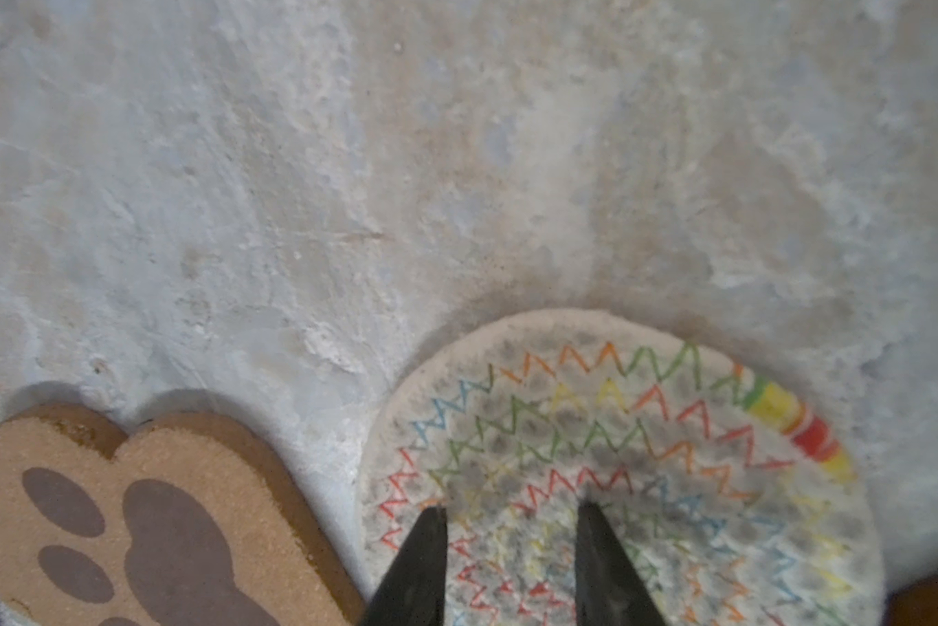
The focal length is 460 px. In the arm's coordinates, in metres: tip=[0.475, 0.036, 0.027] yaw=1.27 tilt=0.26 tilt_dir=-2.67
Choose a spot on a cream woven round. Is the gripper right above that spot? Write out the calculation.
Cream woven round: pixel (622, 468)
Going straight down, the gripper lands at: (510, 511)
Offset right in the image ~ 0.022 m
Offset up in the image ~ 0.014 m
Image right, in the arm's axes = (cos(yaw), sin(yaw)) = (cos(1.27), sin(1.27)) = (0.296, 0.955)
Image up, in the arm's axes = (-sin(yaw), cos(yaw)) = (-0.955, 0.296)
Move = offset right * image right + offset up * image up = 0.022 * (0.296, 0.955) + 0.014 * (-0.955, 0.296) = (-0.007, 0.025) m
New position = tip + move = (0.475, 0.036) + (-0.007, 0.025) = (0.468, 0.061) m
Distance to move = sqrt((-0.007)**2 + 0.025**2) = 0.026 m
Lined up (within 0.02 m)? 0.026 >= 0.02, so no
